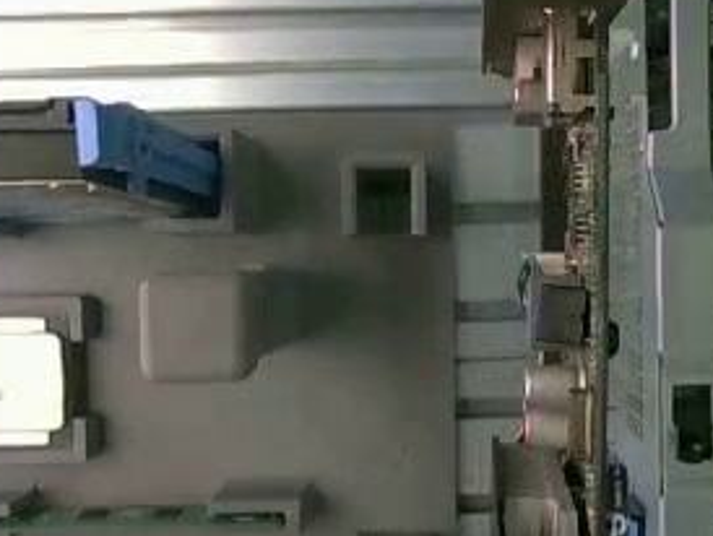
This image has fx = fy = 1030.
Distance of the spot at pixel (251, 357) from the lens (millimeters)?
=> approximately 283 mm
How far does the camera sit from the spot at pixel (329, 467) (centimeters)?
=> approximately 41.7 cm
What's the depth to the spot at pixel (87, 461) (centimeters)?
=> approximately 42.6 cm
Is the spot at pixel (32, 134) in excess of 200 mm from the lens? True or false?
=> true
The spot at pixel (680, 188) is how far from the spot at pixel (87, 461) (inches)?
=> approximately 10.8 in
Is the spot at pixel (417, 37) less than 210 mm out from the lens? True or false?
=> false
